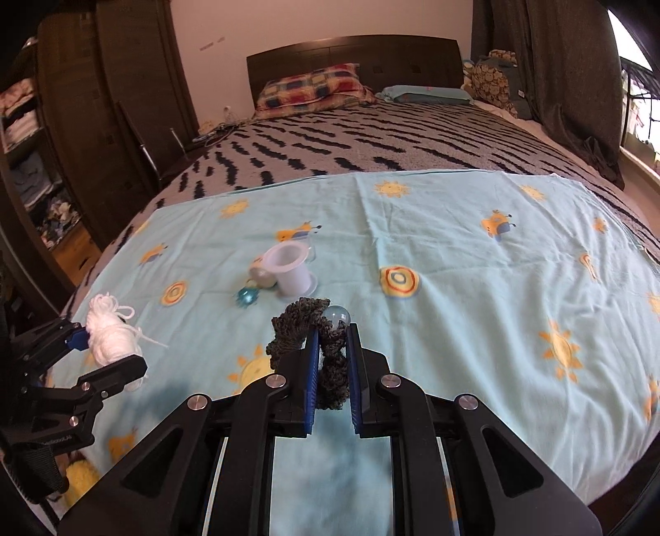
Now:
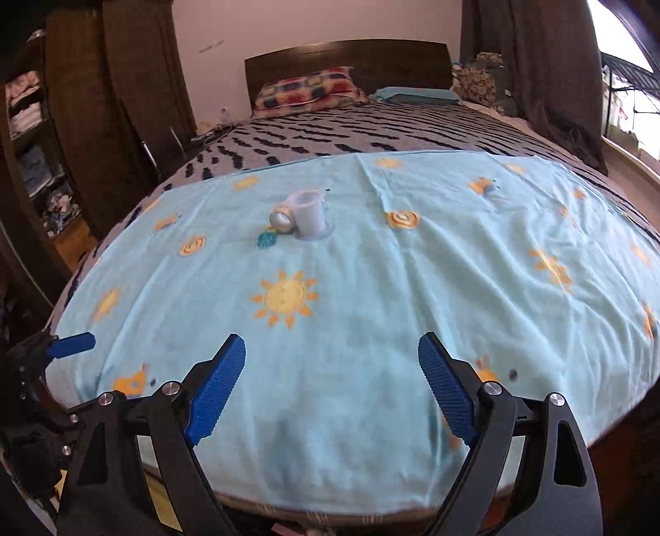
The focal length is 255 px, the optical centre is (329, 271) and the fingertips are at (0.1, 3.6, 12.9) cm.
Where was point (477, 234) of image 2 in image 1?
[484, 309]
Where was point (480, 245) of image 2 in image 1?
[485, 327]
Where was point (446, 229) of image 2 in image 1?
[449, 301]
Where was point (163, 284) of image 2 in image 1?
[146, 339]
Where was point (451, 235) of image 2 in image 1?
[453, 311]
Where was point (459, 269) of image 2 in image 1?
[455, 365]
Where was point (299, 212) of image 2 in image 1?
[279, 274]
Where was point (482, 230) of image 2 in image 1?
[490, 303]
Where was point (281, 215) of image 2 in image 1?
[261, 271]
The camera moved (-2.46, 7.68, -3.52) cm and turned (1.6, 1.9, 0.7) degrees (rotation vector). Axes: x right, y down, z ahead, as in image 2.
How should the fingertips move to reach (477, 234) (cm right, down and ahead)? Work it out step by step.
In image 1: (484, 309)
Lens distortion: too large to triangulate
Estimated depth: about 23.7 cm
Right of the camera: about 15.8 cm
Down from the camera: about -3.9 cm
From the fingertips = (right, down, depth) - fingertips = (15.8, -3.9, 23.7) - (0.1, 3.6, 12.9) = (15.7, -7.5, 10.8) cm
Between the fingers? no
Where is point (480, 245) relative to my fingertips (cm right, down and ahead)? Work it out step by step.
In image 1: (485, 327)
Lens distortion: too large to triangulate
Estimated depth: about 22.2 cm
Right of the camera: about 15.2 cm
Down from the camera: about -2.6 cm
From the fingertips = (right, down, depth) - fingertips = (15.2, -2.6, 22.2) - (0.1, 3.6, 12.9) = (15.1, -6.2, 9.3) cm
Between the fingers? no
